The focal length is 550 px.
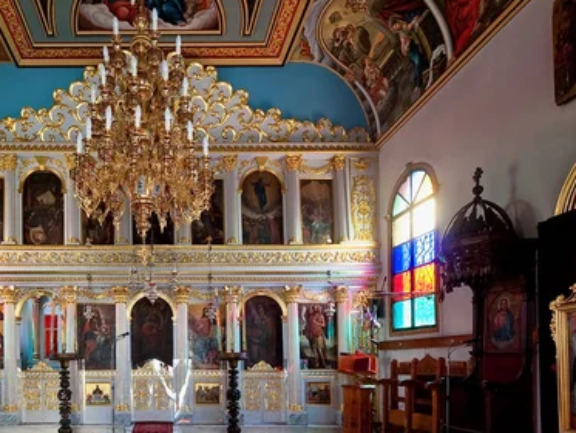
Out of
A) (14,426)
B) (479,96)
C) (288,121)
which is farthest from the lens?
(288,121)

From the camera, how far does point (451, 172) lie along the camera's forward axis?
8.72 meters

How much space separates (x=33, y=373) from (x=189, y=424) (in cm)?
325

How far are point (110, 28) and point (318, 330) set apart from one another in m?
7.26

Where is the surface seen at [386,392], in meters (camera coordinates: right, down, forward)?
(1.61, 2.89, 9.05)

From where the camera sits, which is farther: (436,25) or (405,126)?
(405,126)

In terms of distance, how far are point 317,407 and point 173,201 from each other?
616 cm

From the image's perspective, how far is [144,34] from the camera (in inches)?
249

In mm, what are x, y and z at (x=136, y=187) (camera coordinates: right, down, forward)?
(-1786, -337, 6302)

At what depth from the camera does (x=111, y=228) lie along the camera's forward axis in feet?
36.5

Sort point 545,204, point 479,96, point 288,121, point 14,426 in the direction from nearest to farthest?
point 545,204
point 479,96
point 14,426
point 288,121

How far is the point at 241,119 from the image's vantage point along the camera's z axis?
1163cm

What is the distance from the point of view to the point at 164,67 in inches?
235

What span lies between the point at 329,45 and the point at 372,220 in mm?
3625

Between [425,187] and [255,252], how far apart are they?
3.58 meters

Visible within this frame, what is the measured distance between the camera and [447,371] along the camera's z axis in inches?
317

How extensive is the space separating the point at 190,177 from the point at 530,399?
461 centimetres

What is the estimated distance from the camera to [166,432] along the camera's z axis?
882cm

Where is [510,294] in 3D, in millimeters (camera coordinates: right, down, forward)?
(2627, 942, 6791)

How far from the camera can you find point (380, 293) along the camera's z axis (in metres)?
10.7

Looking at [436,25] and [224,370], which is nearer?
[436,25]

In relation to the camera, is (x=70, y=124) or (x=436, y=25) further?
(x=70, y=124)

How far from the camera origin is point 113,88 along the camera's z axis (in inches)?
243
